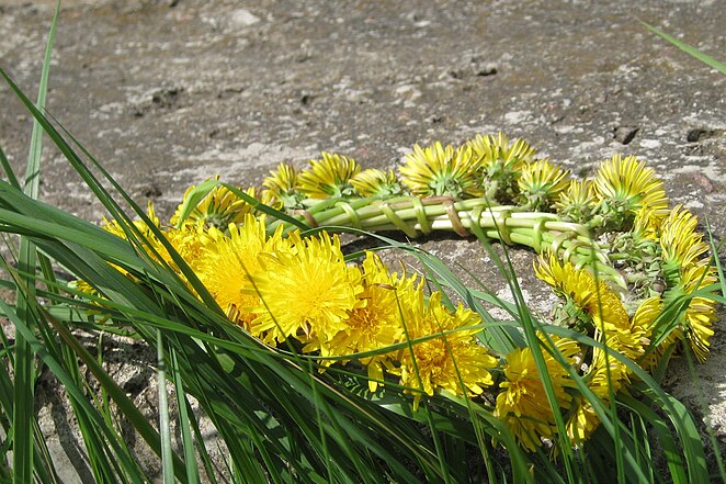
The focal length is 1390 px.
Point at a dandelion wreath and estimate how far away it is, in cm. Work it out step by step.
Location: (438, 339)
Endpoints: (109, 229), (710, 300)
Apparent size = √((710 - 109)² + (300 - 229)²) = 605 px
Actual size ≈ 21.3 cm
Depth = focal length × actual size / apparent size = 1390 × 21.3 / 605 = 48.9 cm
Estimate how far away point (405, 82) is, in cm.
77.4
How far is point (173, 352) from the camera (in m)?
0.462
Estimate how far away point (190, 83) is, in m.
0.806
